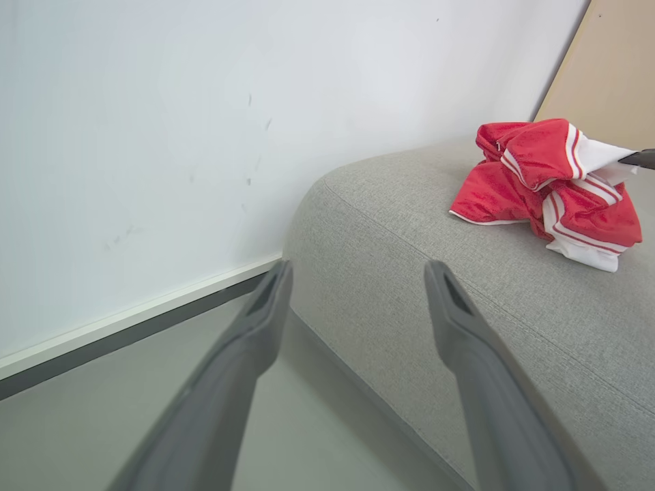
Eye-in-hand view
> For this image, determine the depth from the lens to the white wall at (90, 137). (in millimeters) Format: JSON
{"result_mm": 387}
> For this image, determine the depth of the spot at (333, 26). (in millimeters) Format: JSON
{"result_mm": 516}
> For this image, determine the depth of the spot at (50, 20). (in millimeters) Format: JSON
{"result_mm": 316}
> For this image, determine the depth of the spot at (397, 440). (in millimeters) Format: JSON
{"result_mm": 506}
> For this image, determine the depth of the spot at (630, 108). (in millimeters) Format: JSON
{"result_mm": 1104}
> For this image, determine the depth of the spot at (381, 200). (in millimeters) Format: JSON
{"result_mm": 430}
